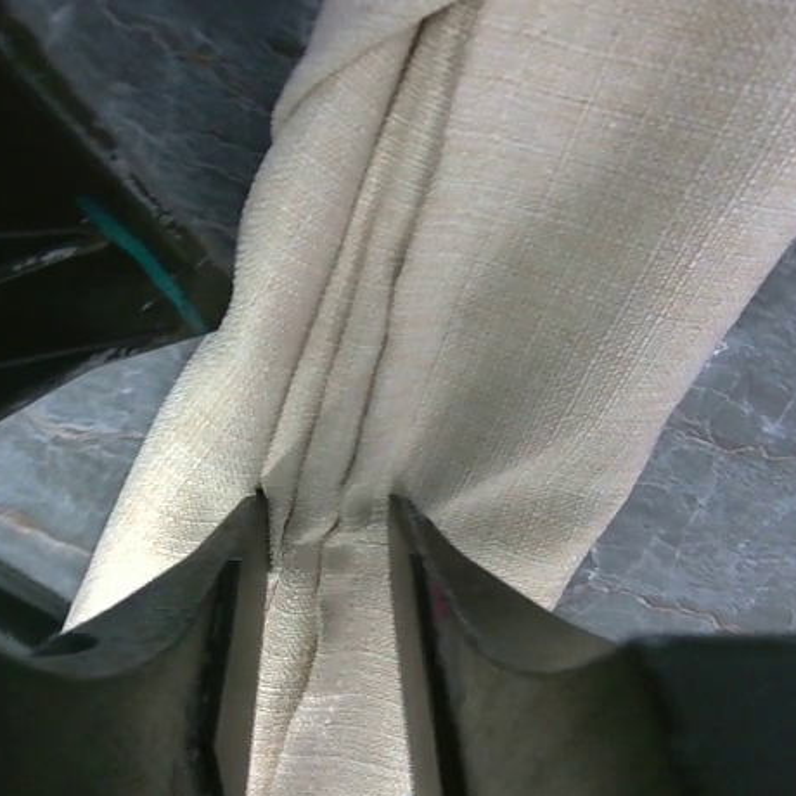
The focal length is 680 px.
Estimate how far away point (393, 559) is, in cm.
12.4
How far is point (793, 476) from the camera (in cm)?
15.0
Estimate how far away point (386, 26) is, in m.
0.105
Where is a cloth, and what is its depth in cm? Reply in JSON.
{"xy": [521, 206], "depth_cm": 11.7}
